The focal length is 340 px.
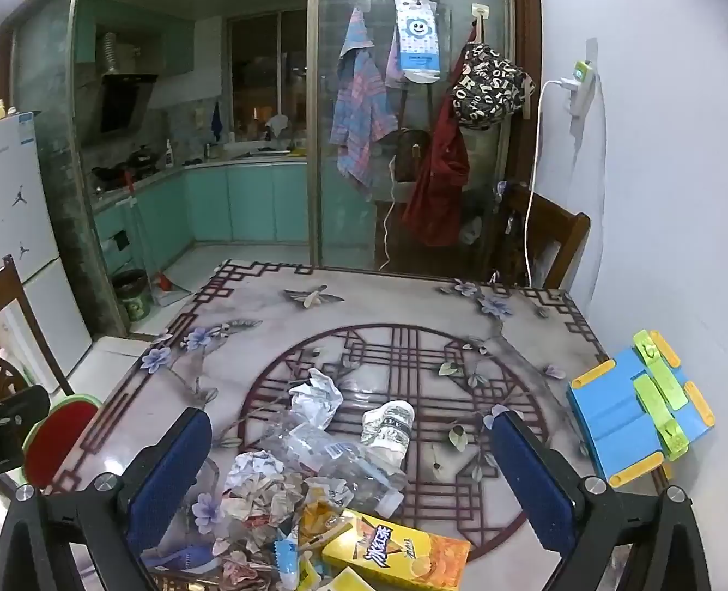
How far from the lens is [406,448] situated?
13.81 inches

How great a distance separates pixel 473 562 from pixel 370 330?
1.381ft

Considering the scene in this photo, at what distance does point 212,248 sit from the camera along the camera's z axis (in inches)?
108.60

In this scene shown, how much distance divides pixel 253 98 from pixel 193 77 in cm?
70.7

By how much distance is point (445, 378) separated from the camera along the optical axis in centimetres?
50.2

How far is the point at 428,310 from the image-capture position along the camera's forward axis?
666mm

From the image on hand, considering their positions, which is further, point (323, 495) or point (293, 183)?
point (293, 183)

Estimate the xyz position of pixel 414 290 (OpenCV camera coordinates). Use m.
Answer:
(0.111, -0.011, 0.738)

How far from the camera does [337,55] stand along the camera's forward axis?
0.923 meters

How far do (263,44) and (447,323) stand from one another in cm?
325.1

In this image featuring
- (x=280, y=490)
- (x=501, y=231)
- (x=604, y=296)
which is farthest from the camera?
(x=501, y=231)

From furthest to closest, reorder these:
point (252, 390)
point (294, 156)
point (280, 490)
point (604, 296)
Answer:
point (294, 156), point (604, 296), point (252, 390), point (280, 490)

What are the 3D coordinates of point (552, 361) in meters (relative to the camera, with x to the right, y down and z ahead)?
(0.348, 0.116, 0.540)

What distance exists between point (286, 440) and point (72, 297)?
6.255 ft

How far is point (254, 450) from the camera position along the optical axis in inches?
14.60

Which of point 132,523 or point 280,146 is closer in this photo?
point 132,523

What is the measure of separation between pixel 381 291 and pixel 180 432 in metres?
0.650

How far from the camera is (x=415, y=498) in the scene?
0.328 m

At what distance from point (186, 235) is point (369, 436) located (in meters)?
2.875

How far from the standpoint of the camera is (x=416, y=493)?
0.333m

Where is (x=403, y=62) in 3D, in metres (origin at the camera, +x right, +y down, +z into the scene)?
(0.130, -0.716, 0.849)

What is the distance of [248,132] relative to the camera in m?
2.867

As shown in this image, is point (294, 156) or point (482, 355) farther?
point (294, 156)
